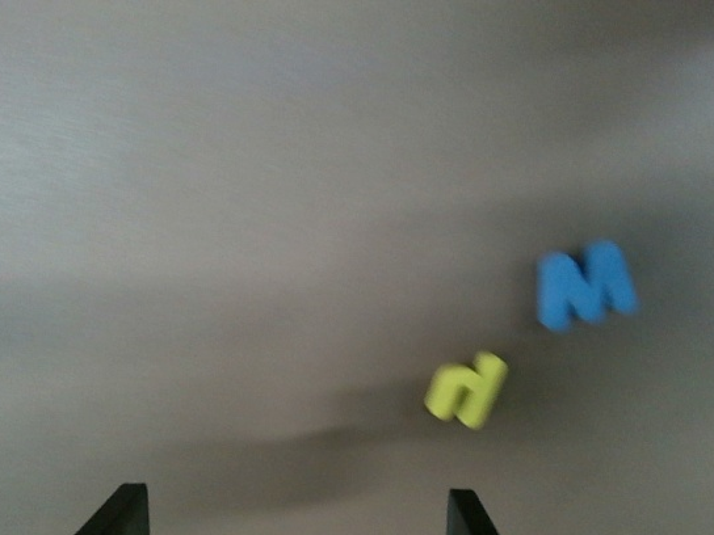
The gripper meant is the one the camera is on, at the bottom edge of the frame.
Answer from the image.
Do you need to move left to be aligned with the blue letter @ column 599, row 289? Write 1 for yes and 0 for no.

0

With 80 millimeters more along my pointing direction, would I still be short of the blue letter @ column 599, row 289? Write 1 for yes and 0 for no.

0

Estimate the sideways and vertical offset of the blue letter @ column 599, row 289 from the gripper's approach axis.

right 122 millimeters, up 71 millimeters

